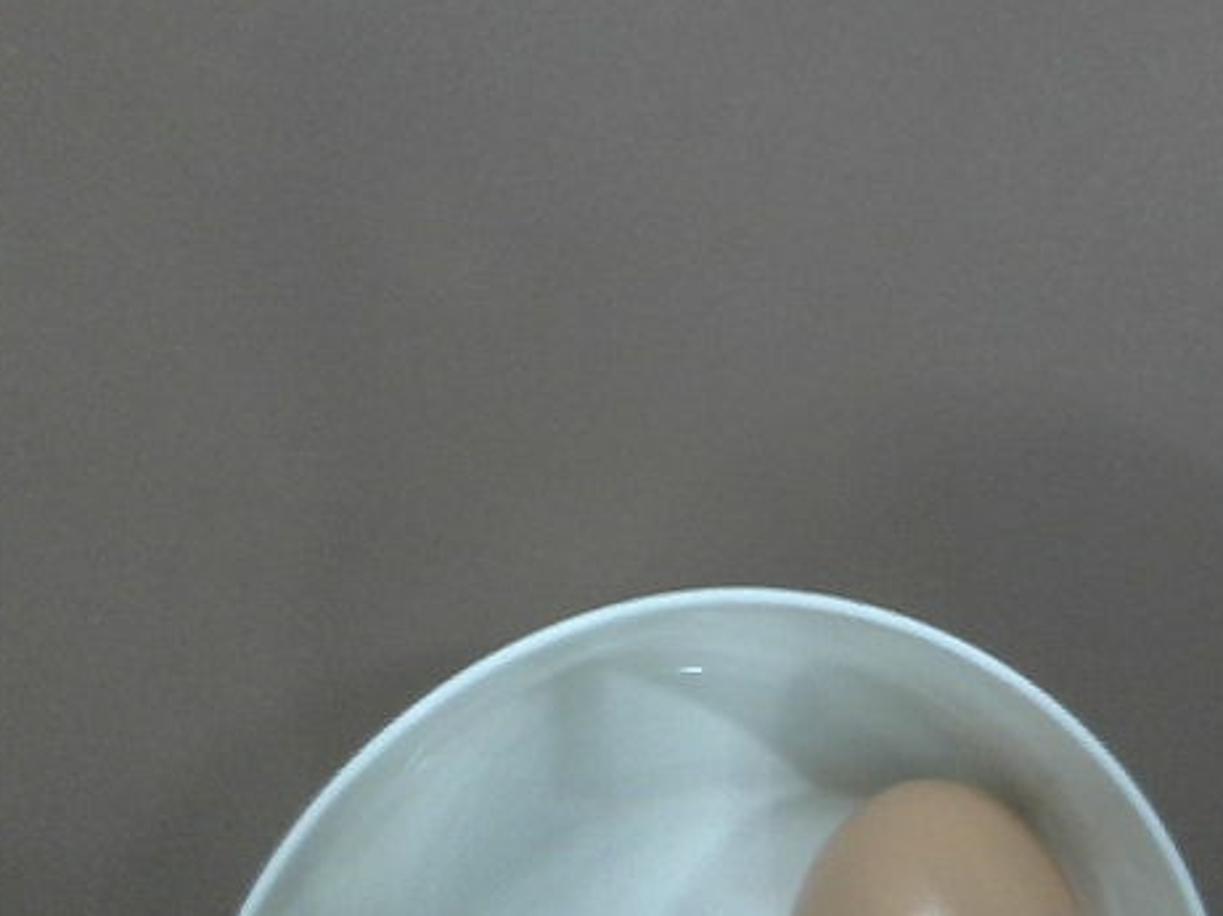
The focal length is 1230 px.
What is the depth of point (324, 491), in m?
0.183
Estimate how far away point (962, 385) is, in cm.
19.8
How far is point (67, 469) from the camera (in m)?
0.178
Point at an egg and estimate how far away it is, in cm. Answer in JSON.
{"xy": [927, 893], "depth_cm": 15.5}
